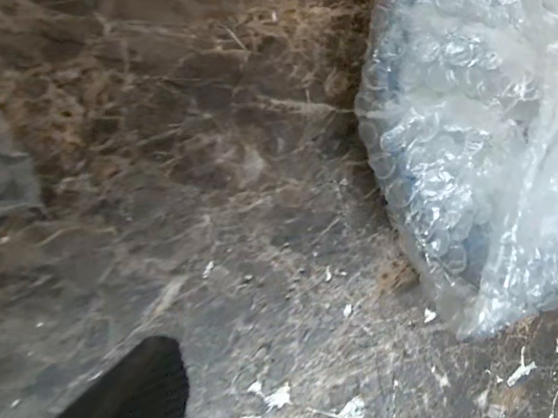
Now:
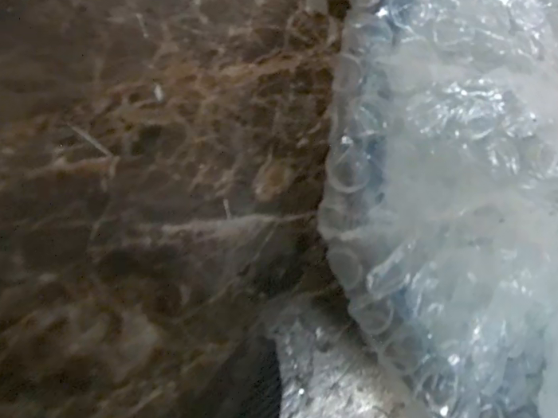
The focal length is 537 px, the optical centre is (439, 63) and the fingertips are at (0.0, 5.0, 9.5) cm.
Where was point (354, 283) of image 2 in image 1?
[372, 144]
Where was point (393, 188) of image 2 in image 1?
[402, 92]
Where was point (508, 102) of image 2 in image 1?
[480, 44]
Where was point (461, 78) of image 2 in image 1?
[450, 26]
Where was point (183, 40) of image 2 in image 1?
out of view
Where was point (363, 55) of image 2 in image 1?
[390, 7]
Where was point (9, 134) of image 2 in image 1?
[194, 27]
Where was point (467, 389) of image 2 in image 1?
[441, 229]
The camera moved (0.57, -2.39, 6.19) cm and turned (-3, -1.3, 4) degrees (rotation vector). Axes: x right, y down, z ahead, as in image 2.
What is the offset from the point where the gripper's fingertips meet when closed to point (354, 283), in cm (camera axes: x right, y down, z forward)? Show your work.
In image 1: (372, 144)
Lens distortion: small
Without the rotation = (372, 144) rotated by (3, 1.3, -4) degrees = (390, 119)
Shift in y = 119 - 283 = -164 px
Pixels from centre = 119 - 63 = 56 px
Depth = (focal length * move down - pixels from centre * move ahead) / shift = (537 * (-2.39) - 56 * 6.19) / (-164) = (-1283.43 - 346.64) / (-164) = -1630.07 / (-164) = 9.9 cm
Right of the camera ≈ -1.6 cm
Down from the camera ≈ 3.8 cm
Offset = (right, down, depth) - fingertips = (-1.6, 3.8, 9.9) - (0.0, 5.0, 9.5) = (-1.6, -1.2, 0.4) cm
Would the fingertips close on that exact spot? maybe
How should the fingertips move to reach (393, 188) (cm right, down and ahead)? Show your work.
In image 1: (402, 92)
Lens distortion: small
Without the rotation = (402, 92) rotated by (3, 1.3, -4) degrees = (415, 66)
Shift in y = 66 - 188 = -122 px
Pixels from centre = 66 - 63 = 3 px
Depth = (focal length * move down - pixels from centre * move ahead) / shift = (537 * (-2.39) - 3 * 6.19) / (-122) = (-1283.43 - 18.57) / (-122) = -1302 / (-122) = 10.7 cm
Right of the camera ≈ -0.9 cm
Down from the camera ≈ 2.3 cm
Offset = (right, down, depth) - fingertips = (-0.9, 2.3, 10.7) - (0.0, 5.0, 9.5) = (-0.9, -2.7, 1.2) cm
Would the fingertips close on that exact spot? no
